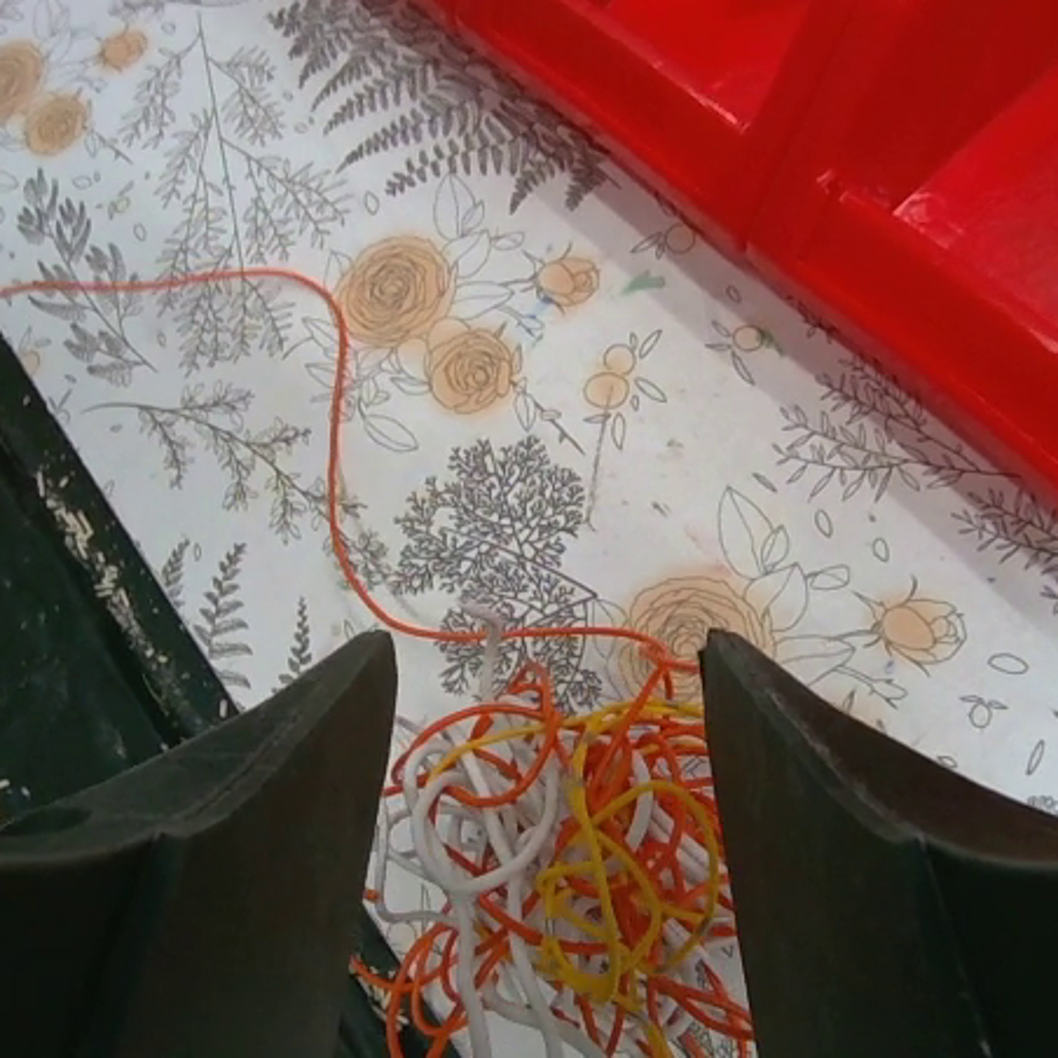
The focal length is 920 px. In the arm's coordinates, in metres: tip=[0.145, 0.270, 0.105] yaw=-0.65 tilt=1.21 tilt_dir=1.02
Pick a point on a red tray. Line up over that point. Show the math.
Red tray: at (1026, 174)
Spot straight below the gripper: (643, 721)
Error right in the picture ≈ 0.110 m
Error up in the picture ≈ 0.143 m
Picture right, in the arm's axes = (cos(yaw), sin(yaw)) = (cos(-0.65), sin(-0.65)) = (0.796, -0.605)
Picture up, in the arm's axes = (-sin(yaw), cos(yaw)) = (0.605, 0.796)
Move = error right * picture right + error up * picture up = 0.110 * (0.796, -0.605) + 0.143 * (0.605, 0.796) = (0.174, 0.047) m
Goal = tip + move = (0.145, 0.270) + (0.174, 0.047) = (0.319, 0.317) m
Length of the move = sqrt(0.174^2 + 0.047^2) = 0.180 m
Lined up already (within 0.02 m)? 0.180 >= 0.02, so no
